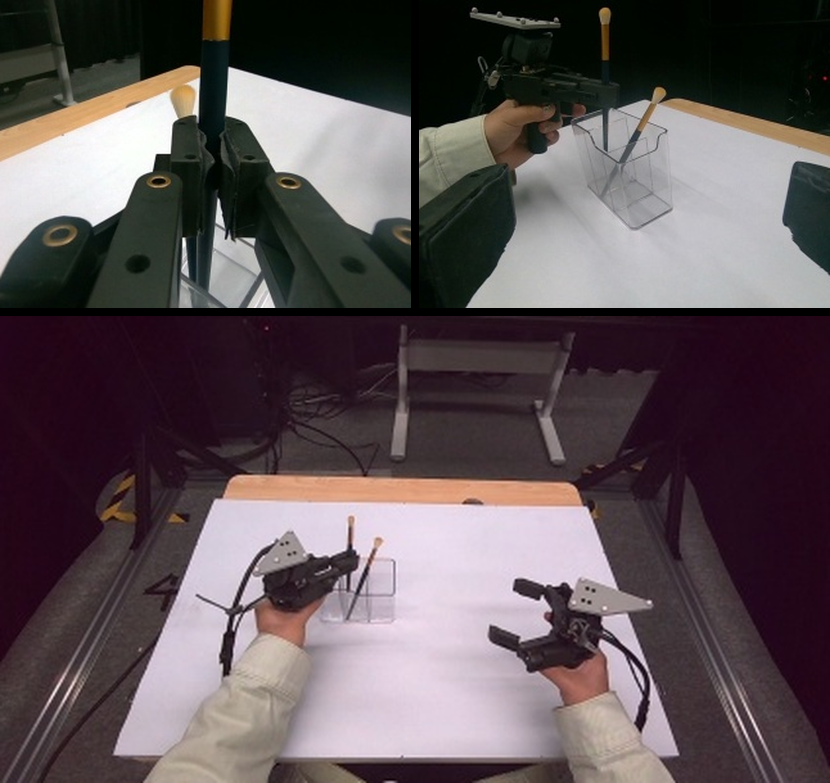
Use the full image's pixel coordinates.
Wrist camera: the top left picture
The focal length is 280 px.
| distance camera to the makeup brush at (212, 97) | 0.10 metres |
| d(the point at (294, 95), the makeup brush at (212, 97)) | 0.46 metres |
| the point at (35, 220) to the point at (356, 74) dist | 0.82 metres |
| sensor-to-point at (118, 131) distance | 0.36 metres |
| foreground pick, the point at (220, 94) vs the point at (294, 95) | the point at (220, 94) |
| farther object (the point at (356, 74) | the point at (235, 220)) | the point at (356, 74) |
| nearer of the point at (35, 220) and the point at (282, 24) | the point at (35, 220) |
